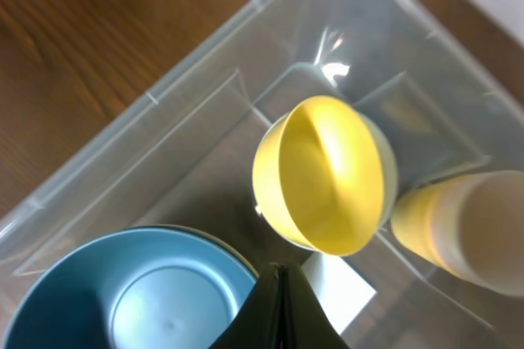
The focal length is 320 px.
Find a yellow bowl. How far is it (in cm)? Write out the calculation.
Location: (317, 171)
Edge pixels: (252, 175), (382, 175)
Size in the image = 382 − 252 = 130 px
Actual size ≈ 10.3 cm
Depth = focal length × actual size ÷ size in the image = 320 × 10.3 ÷ 130 = 25.4 cm
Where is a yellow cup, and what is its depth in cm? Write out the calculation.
Location: (483, 223)
Edge pixels: (465, 279), (506, 171)
Size in the image = √((506 − 465)² + (279 − 171)²) = 116 px
Actual size ≈ 7.4 cm
Depth = focal length × actual size ÷ size in the image = 320 × 7.4 ÷ 116 = 20.4 cm
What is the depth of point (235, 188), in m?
0.30
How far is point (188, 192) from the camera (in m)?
0.30
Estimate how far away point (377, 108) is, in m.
0.28
